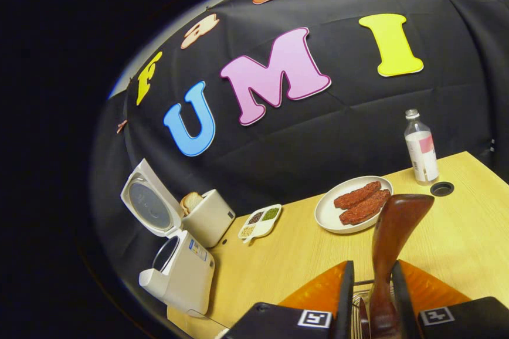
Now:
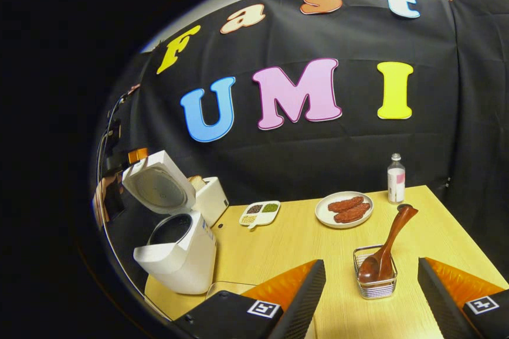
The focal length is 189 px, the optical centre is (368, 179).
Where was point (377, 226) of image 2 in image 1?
hidden
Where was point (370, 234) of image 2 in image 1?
hidden
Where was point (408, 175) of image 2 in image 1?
[439, 139]
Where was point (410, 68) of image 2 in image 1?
[402, 17]
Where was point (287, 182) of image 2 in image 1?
[291, 179]
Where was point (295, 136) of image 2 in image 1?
[284, 123]
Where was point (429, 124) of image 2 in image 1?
[451, 74]
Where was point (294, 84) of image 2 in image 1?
[265, 65]
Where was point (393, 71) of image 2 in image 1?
[381, 23]
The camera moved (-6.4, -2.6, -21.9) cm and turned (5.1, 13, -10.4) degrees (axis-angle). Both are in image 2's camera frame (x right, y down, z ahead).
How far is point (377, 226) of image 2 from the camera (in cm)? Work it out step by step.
Same point in image 1: hidden, so can't triangulate
Depth ≈ 56.6 cm
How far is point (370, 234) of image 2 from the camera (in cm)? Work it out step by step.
Same point in image 1: hidden, so can't triangulate
Depth ≈ 53.2 cm
